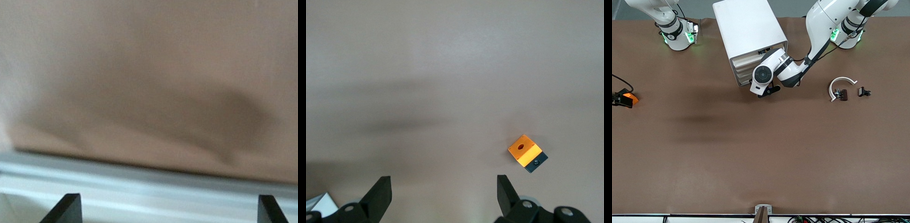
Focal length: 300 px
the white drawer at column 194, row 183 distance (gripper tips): 30 mm
